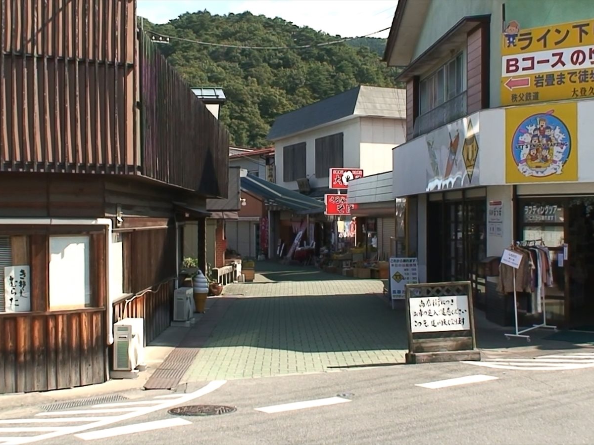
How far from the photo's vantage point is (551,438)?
7342 millimetres

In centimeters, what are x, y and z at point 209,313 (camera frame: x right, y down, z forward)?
(-227, 236, 1898)

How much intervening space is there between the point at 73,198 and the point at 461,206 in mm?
10620

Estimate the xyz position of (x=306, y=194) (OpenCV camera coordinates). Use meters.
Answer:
(0.55, -1.72, 44.48)

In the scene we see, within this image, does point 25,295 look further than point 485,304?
No

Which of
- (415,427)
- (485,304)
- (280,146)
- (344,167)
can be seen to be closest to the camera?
(415,427)

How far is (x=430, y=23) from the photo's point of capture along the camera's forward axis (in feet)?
67.2

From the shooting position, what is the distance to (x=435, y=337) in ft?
38.8

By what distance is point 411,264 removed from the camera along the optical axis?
19.3 meters

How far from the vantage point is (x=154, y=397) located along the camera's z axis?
31.9 ft

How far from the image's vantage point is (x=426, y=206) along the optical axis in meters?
20.7

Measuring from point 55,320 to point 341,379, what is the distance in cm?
413

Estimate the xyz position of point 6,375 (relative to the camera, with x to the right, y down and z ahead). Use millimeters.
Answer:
(-3936, 2067, 9901)

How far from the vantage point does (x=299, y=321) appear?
1735 centimetres

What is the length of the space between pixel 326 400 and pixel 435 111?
12108mm

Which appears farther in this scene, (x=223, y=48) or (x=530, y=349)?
(x=223, y=48)

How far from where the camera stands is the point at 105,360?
10625mm

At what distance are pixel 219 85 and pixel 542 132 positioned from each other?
4442 cm

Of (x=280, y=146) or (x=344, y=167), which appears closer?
(x=344, y=167)

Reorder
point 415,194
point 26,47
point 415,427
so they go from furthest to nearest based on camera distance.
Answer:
1. point 415,194
2. point 26,47
3. point 415,427

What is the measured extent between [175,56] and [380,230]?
93.9ft

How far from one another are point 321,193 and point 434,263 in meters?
22.6

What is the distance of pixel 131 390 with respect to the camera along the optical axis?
10.2 meters
